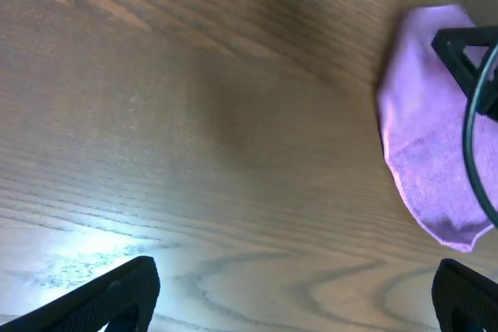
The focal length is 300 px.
[request] Along the approach direction, how far is the purple terry cloth at (422, 100) past the fingertips?
Options: 27.4 cm | 49.6 cm
[reply] 27.4 cm
[request] what's the side-to-side gap from the fingers to the purple terry cloth at (422, 100)
Options: left by 15.0 cm | right by 15.0 cm
[reply] right by 15.0 cm
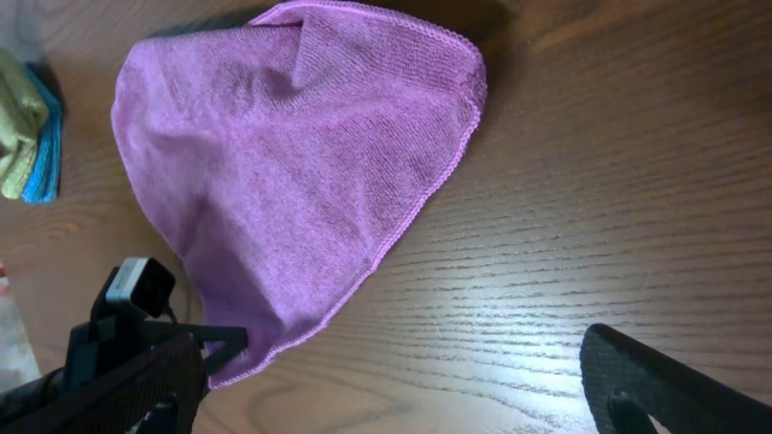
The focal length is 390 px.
[request] Along the approach direction, how far is the purple terry cloth at (296, 118) past the fingertips?
Options: 15.4 cm | 33.0 cm | 7.2 cm | 3.3 cm
[reply] 15.4 cm
[request] what's the side-to-side gap from the fingers to the purple terry cloth at (296, 118)
Options: left by 5.0 cm | right by 5.0 cm
[reply] left by 5.0 cm
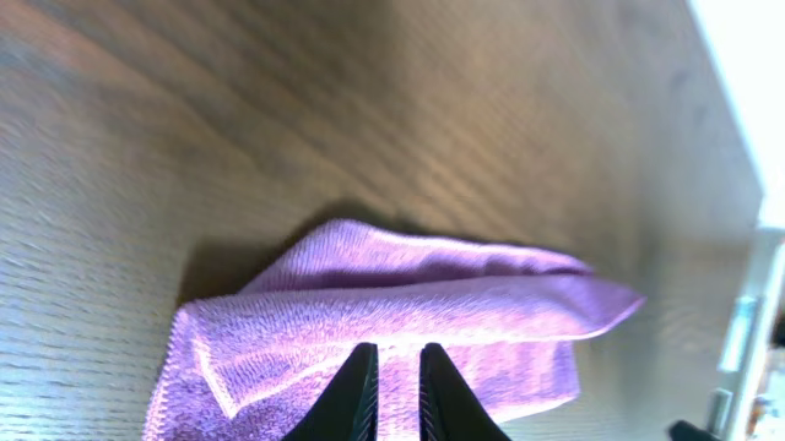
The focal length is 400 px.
[request] Along the approach direction, how far is the purple terry cloth at (399, 292) past the fingertips?
Options: 14.4 cm | 32.1 cm | 21.5 cm | 9.6 cm
[reply] 9.6 cm
[request] what's the side-to-side gap from the fingers to the purple terry cloth at (399, 292)
[reply] right by 0.2 cm
